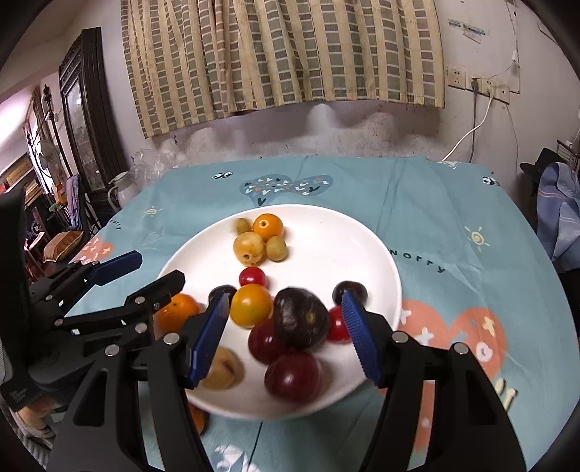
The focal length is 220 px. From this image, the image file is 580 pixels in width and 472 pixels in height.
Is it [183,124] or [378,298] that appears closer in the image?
[378,298]

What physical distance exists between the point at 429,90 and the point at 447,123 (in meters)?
0.22

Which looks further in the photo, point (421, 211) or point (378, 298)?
point (421, 211)

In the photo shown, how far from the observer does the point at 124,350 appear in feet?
0.20

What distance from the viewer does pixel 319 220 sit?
0.28 m

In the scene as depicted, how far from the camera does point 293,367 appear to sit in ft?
0.39

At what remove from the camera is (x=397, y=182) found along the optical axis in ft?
1.14

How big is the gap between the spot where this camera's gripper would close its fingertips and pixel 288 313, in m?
0.02

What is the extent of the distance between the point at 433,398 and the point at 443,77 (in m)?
0.85

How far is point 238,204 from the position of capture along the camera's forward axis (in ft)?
1.19

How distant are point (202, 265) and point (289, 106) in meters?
0.82

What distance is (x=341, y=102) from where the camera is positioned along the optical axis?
75.8 cm

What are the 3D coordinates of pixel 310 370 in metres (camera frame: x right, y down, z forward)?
(0.014, 0.080, 0.118)

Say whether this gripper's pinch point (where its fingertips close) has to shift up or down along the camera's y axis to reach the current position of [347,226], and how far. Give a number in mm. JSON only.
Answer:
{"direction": "up", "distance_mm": 49}

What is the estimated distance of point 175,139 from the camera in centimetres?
106.2

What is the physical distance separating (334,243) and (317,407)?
0.18 meters

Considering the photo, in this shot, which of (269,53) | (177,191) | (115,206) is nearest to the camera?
(177,191)

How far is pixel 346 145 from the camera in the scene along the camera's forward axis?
0.87 meters

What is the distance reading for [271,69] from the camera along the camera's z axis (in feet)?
2.06

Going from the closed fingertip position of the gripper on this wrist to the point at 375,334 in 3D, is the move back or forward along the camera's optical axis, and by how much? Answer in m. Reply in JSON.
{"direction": "back", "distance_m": 0.052}

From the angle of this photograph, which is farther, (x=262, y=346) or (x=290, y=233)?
(x=290, y=233)

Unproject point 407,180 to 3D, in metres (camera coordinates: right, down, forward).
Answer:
(0.215, -0.102, 0.349)

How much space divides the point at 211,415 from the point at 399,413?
16.7 cm

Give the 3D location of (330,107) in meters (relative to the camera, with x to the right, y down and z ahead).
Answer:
(0.176, -0.527, 0.784)

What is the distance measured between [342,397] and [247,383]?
0.08 metres

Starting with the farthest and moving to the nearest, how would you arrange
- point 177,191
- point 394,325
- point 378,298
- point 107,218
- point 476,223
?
point 107,218, point 177,191, point 476,223, point 378,298, point 394,325

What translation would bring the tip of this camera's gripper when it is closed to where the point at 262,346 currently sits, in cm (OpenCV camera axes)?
(-1.9, 4.3, 1.8)
